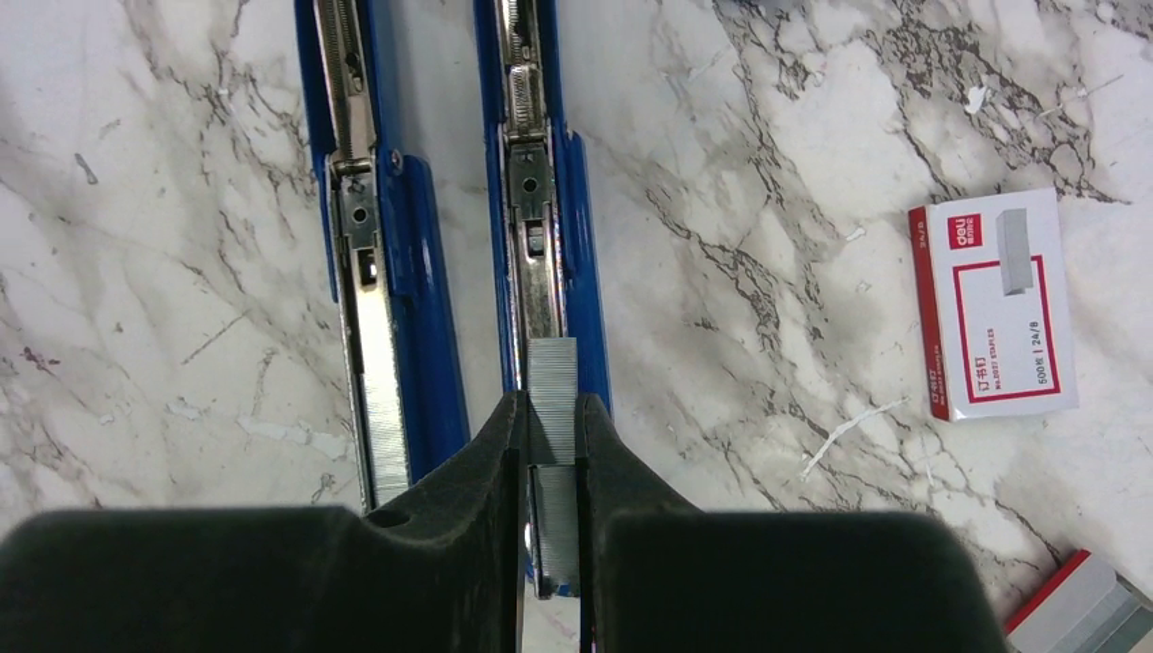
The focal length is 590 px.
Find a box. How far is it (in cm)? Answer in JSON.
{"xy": [986, 238], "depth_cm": 17.9}
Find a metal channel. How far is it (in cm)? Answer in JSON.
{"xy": [350, 184], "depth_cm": 17.6}
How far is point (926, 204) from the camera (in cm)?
19.0
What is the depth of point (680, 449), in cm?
19.8
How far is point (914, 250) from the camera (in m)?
0.189
